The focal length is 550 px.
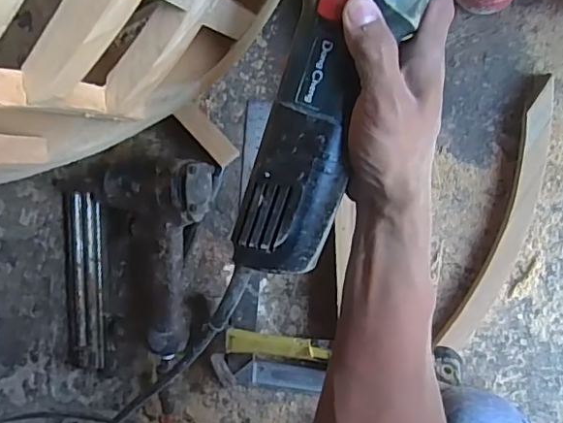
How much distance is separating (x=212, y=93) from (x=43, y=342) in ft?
1.09

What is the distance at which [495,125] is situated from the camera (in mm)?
515

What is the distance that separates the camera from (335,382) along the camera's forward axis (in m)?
0.34

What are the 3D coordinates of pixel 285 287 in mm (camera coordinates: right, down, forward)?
(5, 79, 570)

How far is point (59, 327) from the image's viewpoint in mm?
615

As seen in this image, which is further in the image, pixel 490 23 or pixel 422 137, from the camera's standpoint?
pixel 490 23

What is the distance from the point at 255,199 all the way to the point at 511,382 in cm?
36.0

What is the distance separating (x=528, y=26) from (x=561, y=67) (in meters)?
0.05

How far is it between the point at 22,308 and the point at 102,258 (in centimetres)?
12.0

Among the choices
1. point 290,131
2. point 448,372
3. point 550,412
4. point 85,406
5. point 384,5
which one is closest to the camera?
point 384,5

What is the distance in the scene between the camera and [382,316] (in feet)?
1.08

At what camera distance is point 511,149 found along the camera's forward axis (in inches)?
20.14

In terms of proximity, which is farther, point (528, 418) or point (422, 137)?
point (528, 418)

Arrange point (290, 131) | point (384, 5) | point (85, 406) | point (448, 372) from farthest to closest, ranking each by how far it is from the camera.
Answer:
point (85, 406)
point (448, 372)
point (290, 131)
point (384, 5)

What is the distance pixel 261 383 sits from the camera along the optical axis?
579 millimetres

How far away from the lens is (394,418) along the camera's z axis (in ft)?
1.05

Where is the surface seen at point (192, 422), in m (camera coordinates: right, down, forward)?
(-0.096, 0.229, 0.601)

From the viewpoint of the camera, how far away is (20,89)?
11.55 inches

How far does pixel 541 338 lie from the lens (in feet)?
1.71

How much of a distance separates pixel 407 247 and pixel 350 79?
0.11 metres

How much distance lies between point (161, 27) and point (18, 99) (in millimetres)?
102

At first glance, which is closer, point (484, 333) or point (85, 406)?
point (484, 333)

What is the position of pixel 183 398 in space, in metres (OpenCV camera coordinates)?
(-0.105, 0.202, 0.600)
